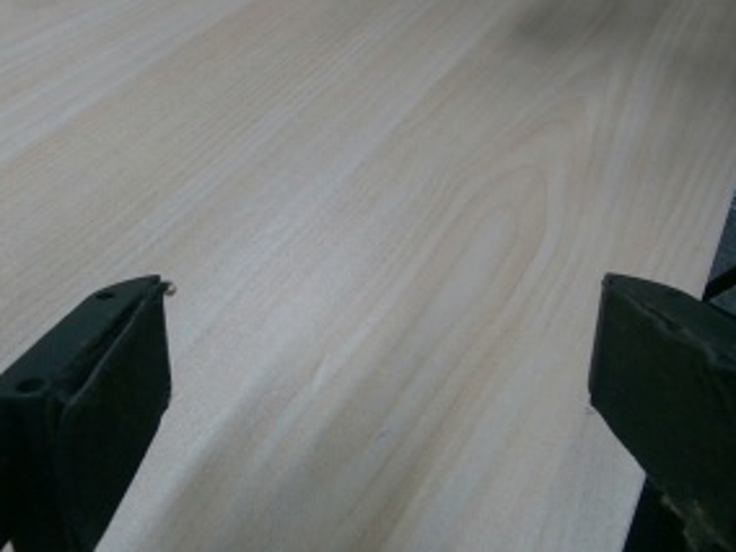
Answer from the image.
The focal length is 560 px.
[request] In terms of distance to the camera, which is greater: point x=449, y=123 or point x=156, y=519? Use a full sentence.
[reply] Between point x=449, y=123 and point x=156, y=519, the greater distance from the camera belongs to point x=449, y=123.
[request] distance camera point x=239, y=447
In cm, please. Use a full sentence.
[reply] The z-distance from the camera to point x=239, y=447 is 12.7 cm.
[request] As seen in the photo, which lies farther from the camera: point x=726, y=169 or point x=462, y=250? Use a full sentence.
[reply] Between point x=726, y=169 and point x=462, y=250, the one lying at greater depth is point x=726, y=169.
